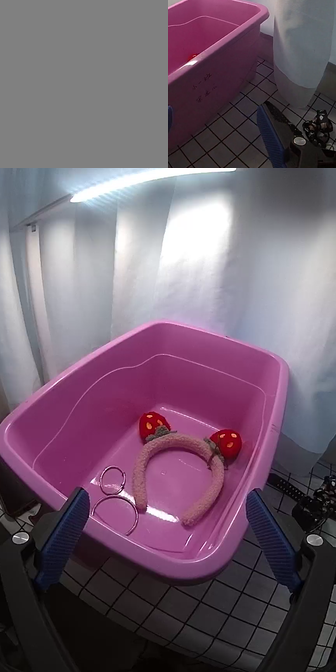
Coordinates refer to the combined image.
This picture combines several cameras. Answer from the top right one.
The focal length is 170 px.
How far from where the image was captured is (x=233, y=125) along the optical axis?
34.7 cm

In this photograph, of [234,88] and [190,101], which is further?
[234,88]

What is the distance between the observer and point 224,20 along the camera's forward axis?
405 mm

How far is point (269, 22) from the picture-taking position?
1.307ft

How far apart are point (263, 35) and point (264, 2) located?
9.6 cm

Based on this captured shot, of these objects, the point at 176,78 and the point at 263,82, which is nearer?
the point at 176,78

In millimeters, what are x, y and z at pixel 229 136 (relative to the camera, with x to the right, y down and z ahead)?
(-42, 109, 331)

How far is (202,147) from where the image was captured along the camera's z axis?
1.027 feet

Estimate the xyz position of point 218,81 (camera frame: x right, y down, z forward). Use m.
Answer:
(-0.059, -0.005, 0.288)

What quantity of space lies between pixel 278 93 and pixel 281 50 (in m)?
0.121

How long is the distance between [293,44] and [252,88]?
0.170 meters

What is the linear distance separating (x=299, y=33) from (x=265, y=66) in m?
0.214

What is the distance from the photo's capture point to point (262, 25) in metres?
0.418

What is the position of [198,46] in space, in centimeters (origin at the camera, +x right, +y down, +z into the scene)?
(-16.2, -11.5, 48.2)

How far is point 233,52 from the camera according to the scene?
10.98 inches

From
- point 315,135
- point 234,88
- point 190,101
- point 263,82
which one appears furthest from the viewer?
point 263,82

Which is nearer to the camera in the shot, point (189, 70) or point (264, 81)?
point (189, 70)

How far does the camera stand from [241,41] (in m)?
0.282

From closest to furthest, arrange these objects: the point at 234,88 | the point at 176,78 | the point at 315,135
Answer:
1. the point at 176,78
2. the point at 315,135
3. the point at 234,88

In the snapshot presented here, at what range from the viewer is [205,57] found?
0.693 ft

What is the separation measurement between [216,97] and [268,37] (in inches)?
8.46

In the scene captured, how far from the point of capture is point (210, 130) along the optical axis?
337 millimetres

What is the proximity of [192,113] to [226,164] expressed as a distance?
121mm
